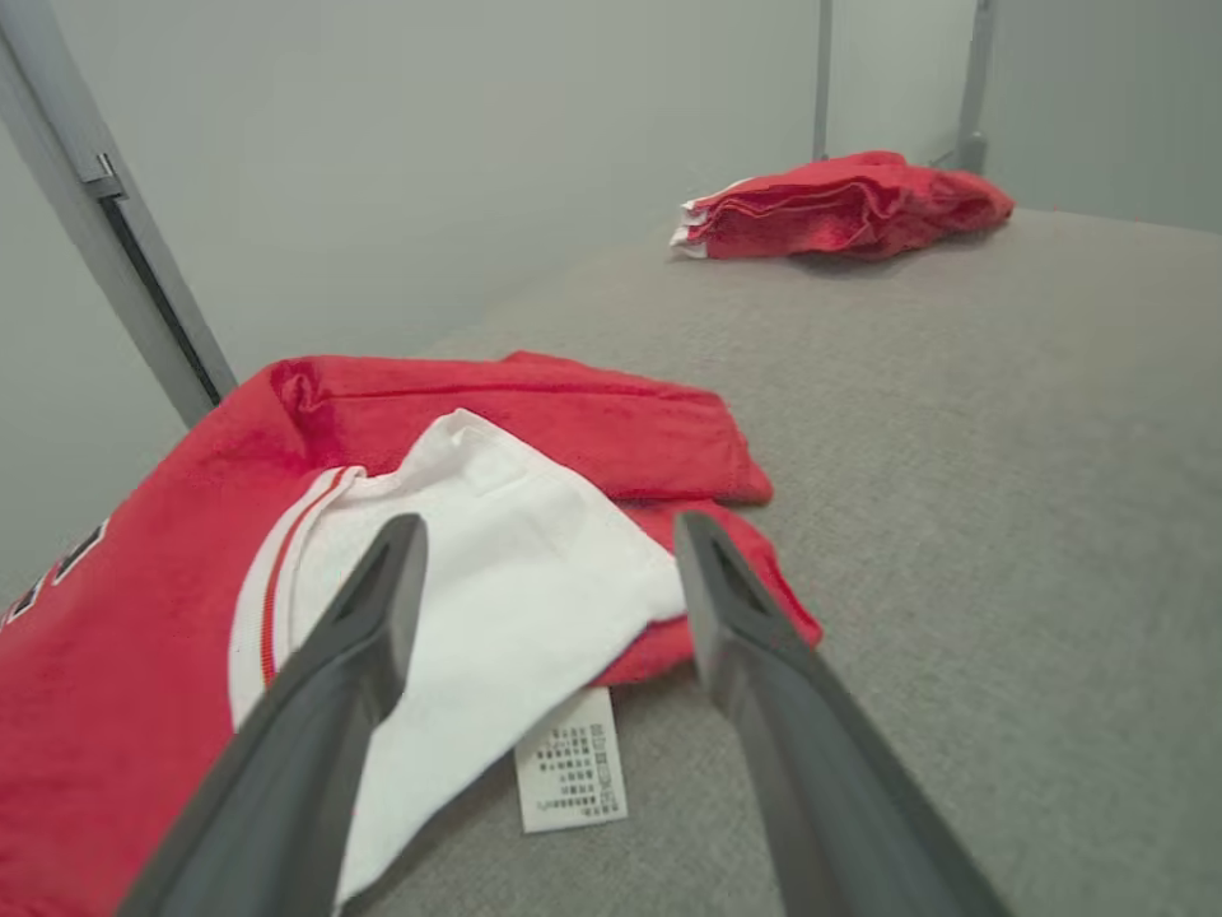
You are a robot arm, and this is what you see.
Is the label's width under 5.3 centimetres? Answer yes or no. Answer: Yes.
